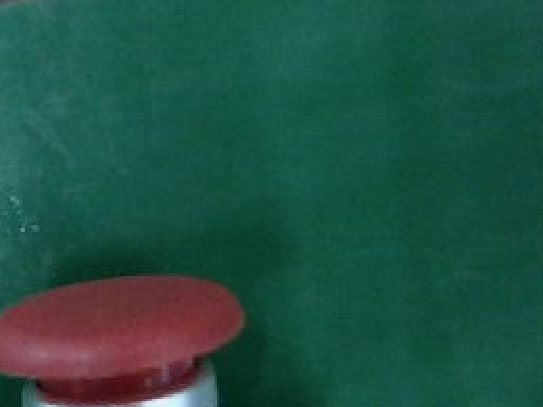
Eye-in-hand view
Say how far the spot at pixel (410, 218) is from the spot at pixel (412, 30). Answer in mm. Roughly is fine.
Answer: 31 millimeters
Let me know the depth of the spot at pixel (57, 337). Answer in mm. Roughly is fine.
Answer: 141 millimeters
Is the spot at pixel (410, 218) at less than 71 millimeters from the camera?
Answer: no
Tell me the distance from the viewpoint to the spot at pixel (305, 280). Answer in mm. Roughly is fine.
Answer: 167 millimeters
